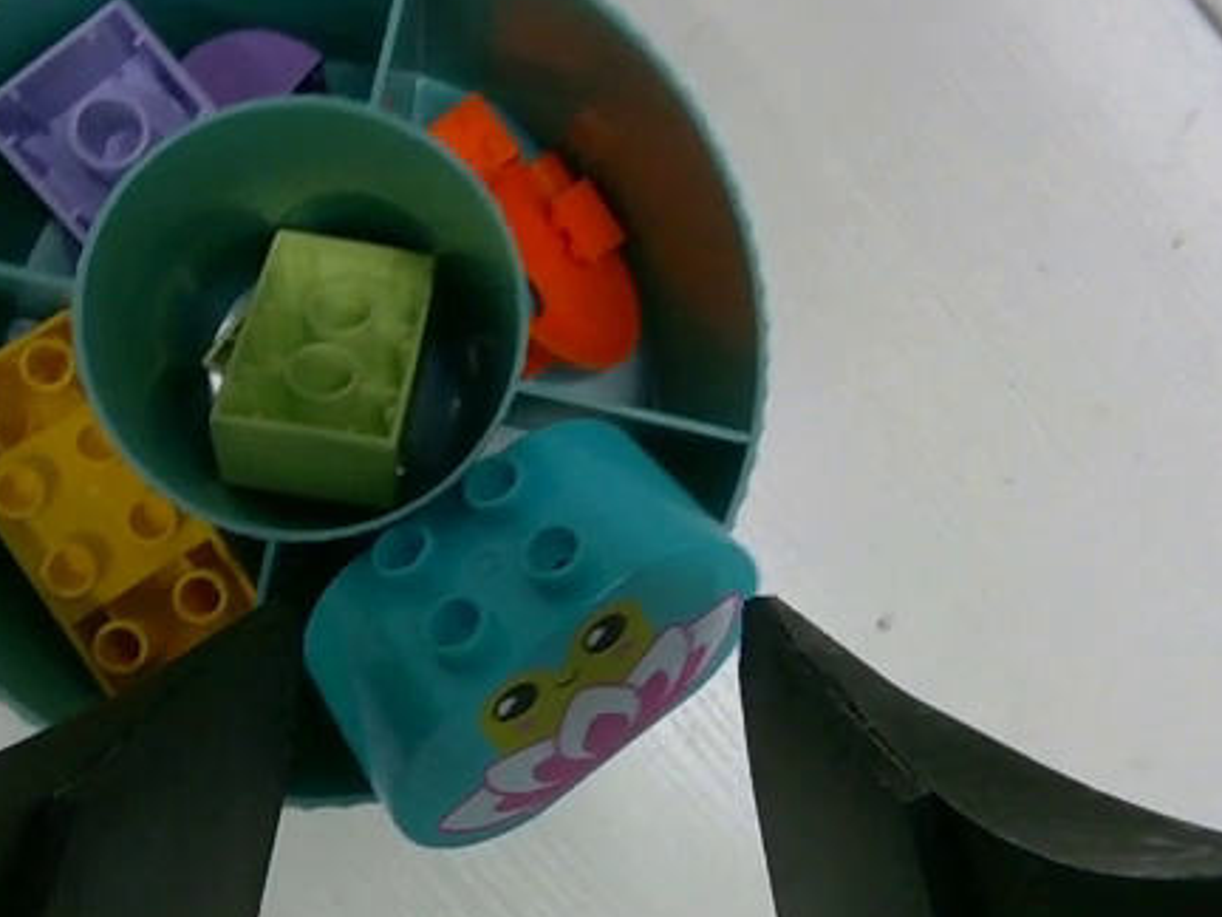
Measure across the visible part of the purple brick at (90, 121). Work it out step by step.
Actual size ≈ 3.2 cm
Edge pixels: (26, 177), (167, 55)
Size in the image = sqrt((167 - 26)^2 + (177 - 55)^2) = 186 px
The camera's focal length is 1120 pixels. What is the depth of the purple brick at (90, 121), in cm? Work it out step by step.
Depth = focal length * actual size / size in the image = 1120 * 3.2 / 186 = 19.3 cm
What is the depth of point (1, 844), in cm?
7.4
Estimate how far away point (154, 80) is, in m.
0.194
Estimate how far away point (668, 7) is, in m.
0.286
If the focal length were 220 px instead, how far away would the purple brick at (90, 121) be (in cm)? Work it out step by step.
Depth = focal length * actual size / size in the image = 220 * 3.2 / 186 = 3.8 cm
